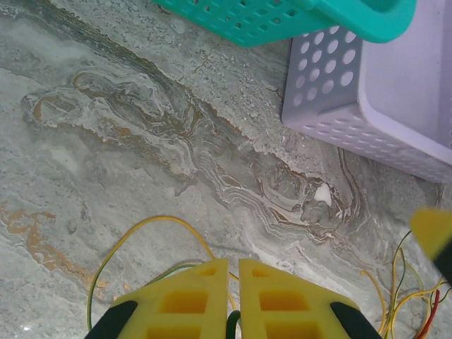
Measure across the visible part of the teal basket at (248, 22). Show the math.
Real size ≈ 12.7 cm
Edge pixels: (195, 23), (409, 23)
Size in pixels = 409 − 195 = 214 px
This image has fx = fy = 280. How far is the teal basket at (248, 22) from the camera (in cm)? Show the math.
Depth = focal length × real size / size in pixels = 280 × 12.7 / 214 = 16.6 cm
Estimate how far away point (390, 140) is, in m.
0.190
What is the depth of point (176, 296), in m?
0.072
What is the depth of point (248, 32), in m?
0.178
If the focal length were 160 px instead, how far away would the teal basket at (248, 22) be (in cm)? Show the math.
Depth = focal length × real size / size in pixels = 160 × 12.7 / 214 = 9.5 cm
